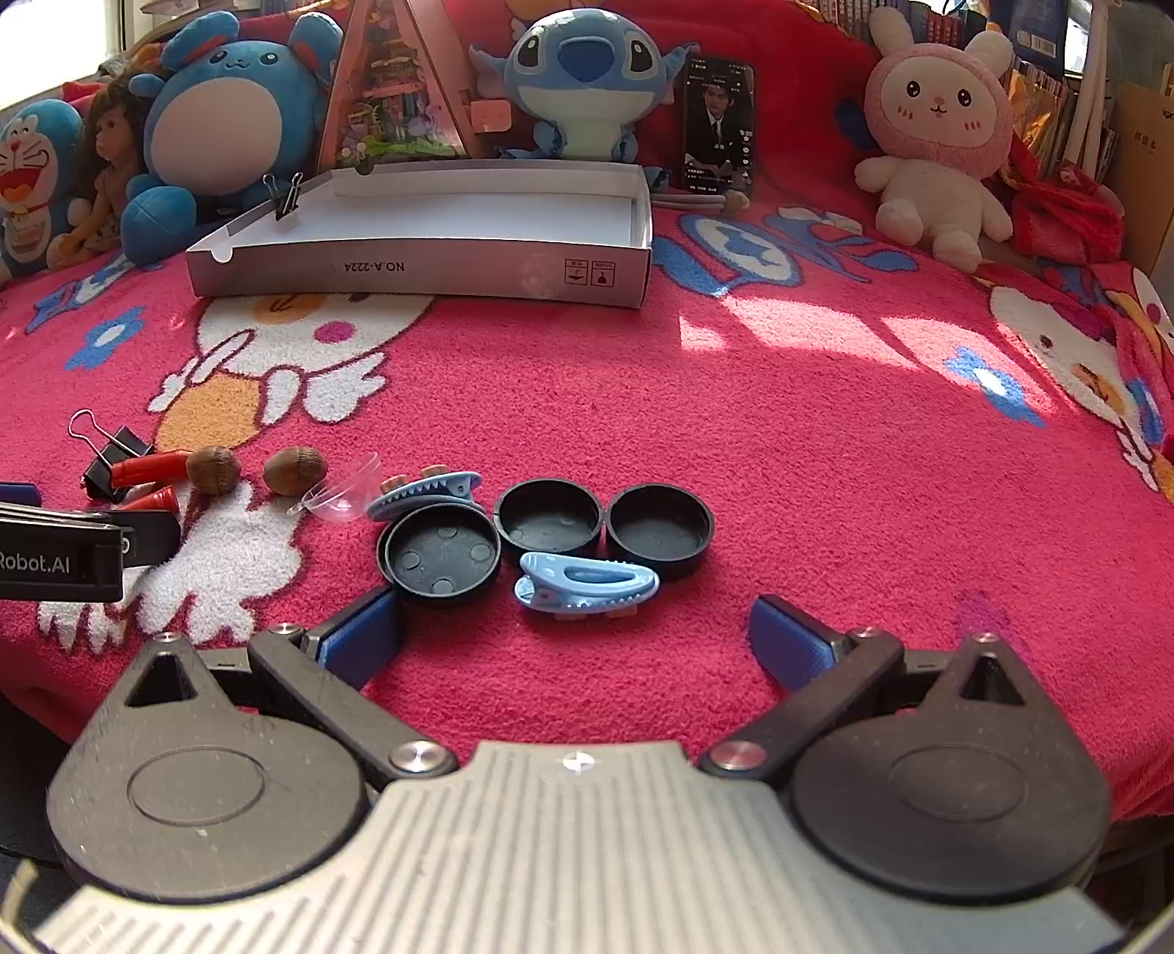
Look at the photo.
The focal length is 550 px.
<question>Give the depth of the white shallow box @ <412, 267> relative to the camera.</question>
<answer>around 10.9 inches</answer>
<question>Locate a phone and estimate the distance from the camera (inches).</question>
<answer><717, 124>, 18.6 inches</answer>
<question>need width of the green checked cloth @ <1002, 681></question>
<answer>I don't see any green checked cloth in this image.</answer>
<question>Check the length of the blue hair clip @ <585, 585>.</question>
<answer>around 1.5 inches</answer>
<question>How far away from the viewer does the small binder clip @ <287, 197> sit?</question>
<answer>around 14.6 inches</answer>
